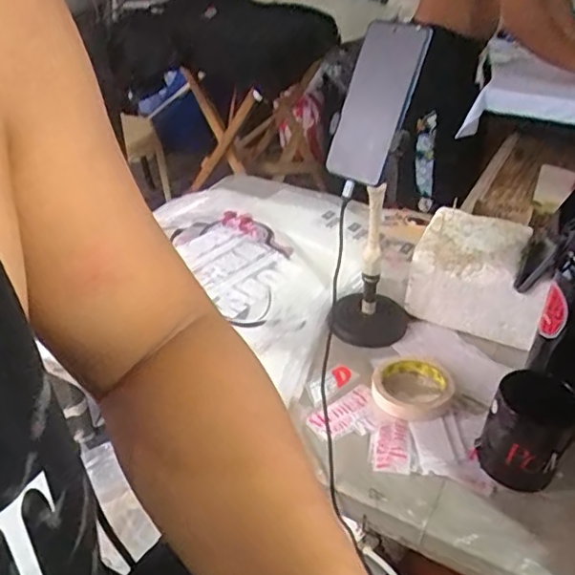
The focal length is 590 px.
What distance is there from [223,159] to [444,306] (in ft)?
6.07

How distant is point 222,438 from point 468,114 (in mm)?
1591

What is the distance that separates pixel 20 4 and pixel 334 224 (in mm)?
869

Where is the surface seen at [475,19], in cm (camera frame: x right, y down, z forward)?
(46.6, -66.5, 145.9)

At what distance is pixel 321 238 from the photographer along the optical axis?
102.2 centimetres

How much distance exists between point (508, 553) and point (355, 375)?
272mm

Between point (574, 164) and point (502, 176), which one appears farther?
point (502, 176)

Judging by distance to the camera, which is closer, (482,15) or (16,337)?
(16,337)

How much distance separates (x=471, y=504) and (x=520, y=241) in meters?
0.38

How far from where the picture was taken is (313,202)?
1.13 metres

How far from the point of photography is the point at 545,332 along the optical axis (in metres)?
0.62

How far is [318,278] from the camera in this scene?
915 mm

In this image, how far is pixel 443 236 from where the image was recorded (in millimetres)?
825

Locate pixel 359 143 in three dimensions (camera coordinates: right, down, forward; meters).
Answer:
(0.080, -0.159, 0.650)

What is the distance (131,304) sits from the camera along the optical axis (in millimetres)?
282

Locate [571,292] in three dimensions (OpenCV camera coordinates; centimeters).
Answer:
(28.8, 0.5, 59.6)

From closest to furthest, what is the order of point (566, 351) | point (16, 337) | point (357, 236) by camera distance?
point (16, 337) < point (566, 351) < point (357, 236)

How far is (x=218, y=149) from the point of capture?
256.1 cm

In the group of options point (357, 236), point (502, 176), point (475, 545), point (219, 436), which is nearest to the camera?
point (219, 436)

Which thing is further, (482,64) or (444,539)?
(482,64)

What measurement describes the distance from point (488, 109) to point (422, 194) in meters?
0.31

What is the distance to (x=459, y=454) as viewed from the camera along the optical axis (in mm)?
639

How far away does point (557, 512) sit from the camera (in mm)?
584
